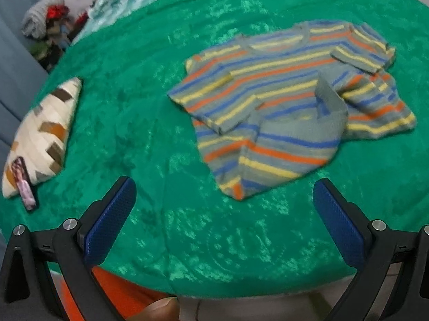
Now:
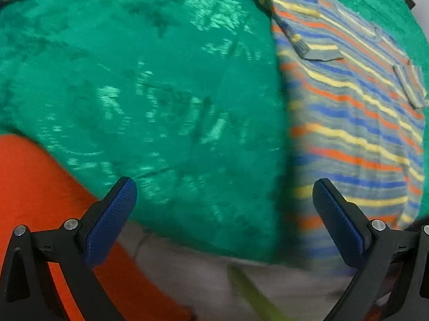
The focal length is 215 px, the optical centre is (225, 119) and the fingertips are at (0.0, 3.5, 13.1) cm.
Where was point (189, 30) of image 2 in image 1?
[142, 167]
